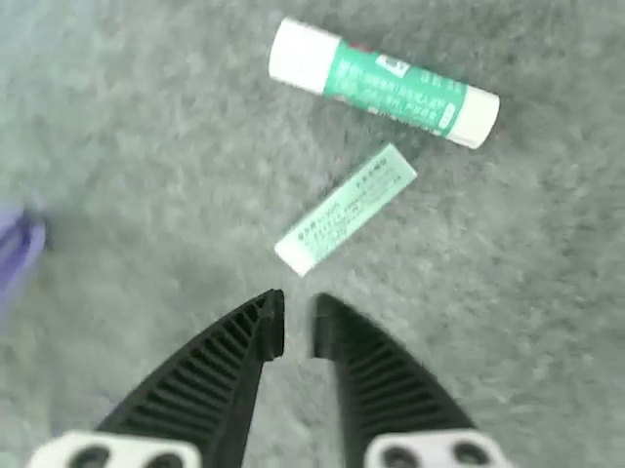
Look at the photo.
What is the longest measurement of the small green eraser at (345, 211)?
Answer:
about 61 mm
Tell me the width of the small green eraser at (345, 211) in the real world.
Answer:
about 17 mm
